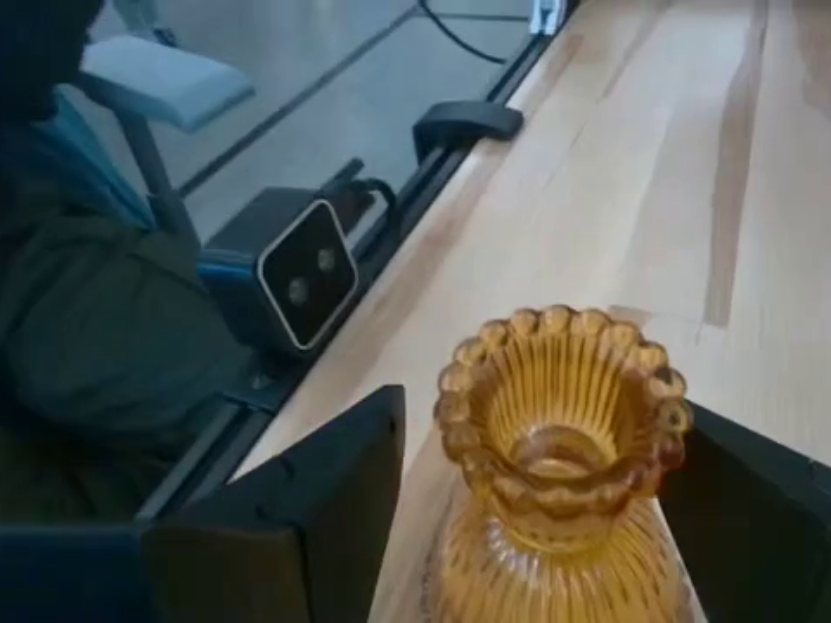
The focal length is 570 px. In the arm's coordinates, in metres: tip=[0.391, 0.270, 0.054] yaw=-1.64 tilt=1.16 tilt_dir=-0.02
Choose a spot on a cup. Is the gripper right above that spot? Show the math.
Cup: pixel (464, 390)
Spot straight below the gripper: (529, 412)
Error right in the picture ≈ -0.010 m
Error up in the picture ≈ -0.008 m, after correcting for the viewing angle (in raw pixels, the point is above the landing spot)
Picture right, in the arm's axes = (cos(yaw), sin(yaw)) = (cos(-1.64), sin(-1.64)) = (-0.069, -0.998)
Picture up, in the arm's axes = (-sin(yaw), cos(yaw)) = (0.998, -0.069)
Move = error right × picture right + error up × picture up = -0.010 × (-0.069, -0.998) + (-0.008) × (0.998, -0.069) = (-0.007, 0.011) m
Target = tip + move = (0.391, 0.270) + (-0.007, 0.011) = (0.384, 0.281) m
Length of the move = √((-0.007)² + 0.011²) = 0.013 m
Lined up (within 0.02 m)? 0.013 < 0.02, so yes
